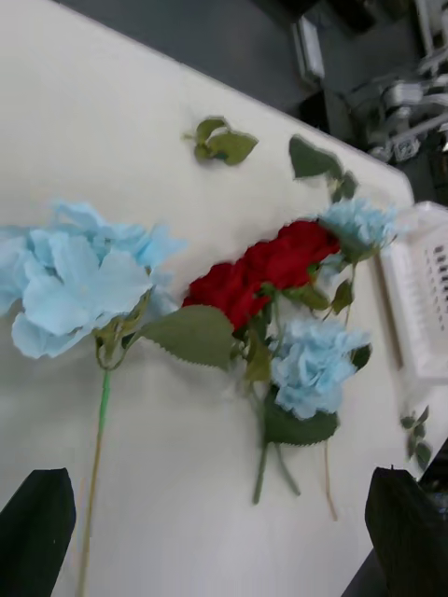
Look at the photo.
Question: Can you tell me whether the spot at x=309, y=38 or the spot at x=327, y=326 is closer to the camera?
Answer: The spot at x=327, y=326

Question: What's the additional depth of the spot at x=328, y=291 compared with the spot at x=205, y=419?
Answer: About 23.2 cm

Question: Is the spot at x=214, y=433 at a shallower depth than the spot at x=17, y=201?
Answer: Nope

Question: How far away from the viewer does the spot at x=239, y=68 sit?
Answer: About 191.8 cm

